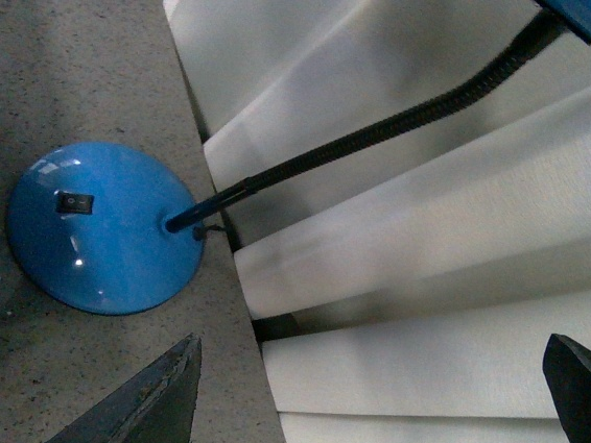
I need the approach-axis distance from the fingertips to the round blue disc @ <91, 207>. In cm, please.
19.7 cm
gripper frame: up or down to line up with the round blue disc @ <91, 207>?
Down
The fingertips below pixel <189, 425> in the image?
No
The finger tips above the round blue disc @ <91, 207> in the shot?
No
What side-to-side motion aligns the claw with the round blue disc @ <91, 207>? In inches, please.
Left by 7.2 in
